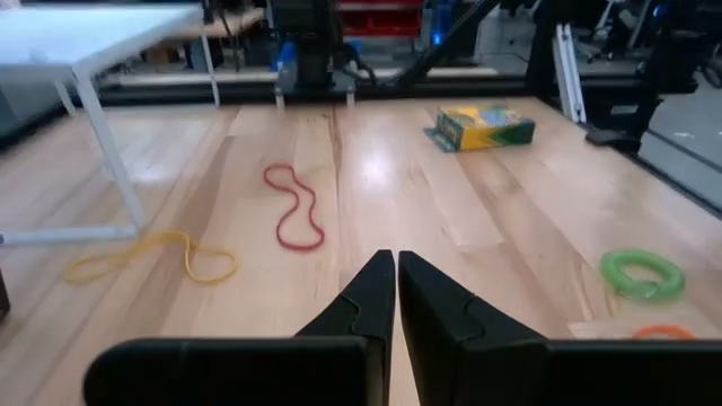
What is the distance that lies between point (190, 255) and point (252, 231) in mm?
50

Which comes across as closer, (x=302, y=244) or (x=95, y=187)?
(x=302, y=244)

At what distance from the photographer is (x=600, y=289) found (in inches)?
9.90

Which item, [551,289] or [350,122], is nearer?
[551,289]

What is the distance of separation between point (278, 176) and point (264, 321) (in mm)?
186

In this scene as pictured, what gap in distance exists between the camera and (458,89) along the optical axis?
58.5cm

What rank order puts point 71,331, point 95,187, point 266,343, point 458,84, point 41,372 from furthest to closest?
point 458,84 → point 95,187 → point 71,331 → point 41,372 → point 266,343

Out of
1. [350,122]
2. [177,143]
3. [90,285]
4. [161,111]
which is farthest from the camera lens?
[161,111]

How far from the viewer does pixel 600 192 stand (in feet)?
1.17

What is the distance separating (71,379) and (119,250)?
111 millimetres

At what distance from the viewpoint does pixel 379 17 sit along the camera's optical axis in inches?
126.54

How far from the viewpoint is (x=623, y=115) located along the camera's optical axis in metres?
0.62

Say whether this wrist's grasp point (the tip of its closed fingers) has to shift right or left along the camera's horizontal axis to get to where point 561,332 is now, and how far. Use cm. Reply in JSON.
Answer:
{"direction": "right", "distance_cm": 11.1}

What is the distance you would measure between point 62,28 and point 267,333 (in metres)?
0.34

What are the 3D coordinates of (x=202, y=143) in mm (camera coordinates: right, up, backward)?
(-199, 77, -448)

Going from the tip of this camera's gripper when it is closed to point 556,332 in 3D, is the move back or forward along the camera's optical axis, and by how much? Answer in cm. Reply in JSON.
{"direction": "forward", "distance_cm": 11.3}

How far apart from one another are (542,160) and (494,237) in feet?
0.55

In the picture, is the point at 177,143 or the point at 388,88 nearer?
the point at 177,143

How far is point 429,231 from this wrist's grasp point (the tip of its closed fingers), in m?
0.20

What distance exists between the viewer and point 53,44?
26.8 centimetres

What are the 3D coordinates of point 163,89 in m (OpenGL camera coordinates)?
(-0.317, 0.184, -0.572)

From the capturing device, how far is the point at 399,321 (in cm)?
22.9

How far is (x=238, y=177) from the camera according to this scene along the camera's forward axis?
380 millimetres

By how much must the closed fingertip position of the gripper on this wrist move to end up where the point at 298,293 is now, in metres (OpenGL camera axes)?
(-0.055, -0.041, -0.139)

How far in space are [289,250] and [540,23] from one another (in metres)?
0.52

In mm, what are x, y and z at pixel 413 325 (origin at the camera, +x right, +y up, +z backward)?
(12, -28, -87)

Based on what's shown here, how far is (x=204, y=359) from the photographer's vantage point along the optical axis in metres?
0.04
